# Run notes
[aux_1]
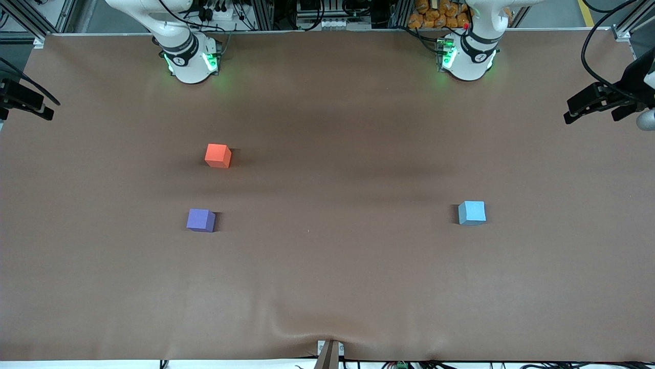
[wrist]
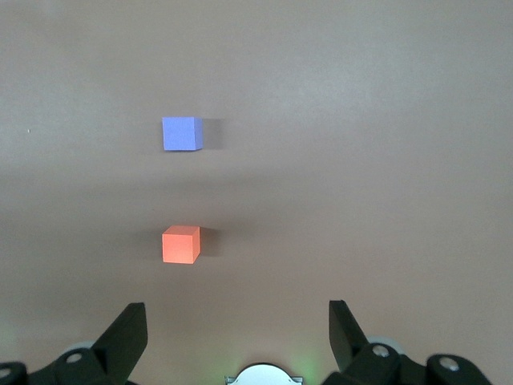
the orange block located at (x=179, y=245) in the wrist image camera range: 62.2 centimetres.
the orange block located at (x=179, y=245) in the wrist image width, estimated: 7.9 centimetres.
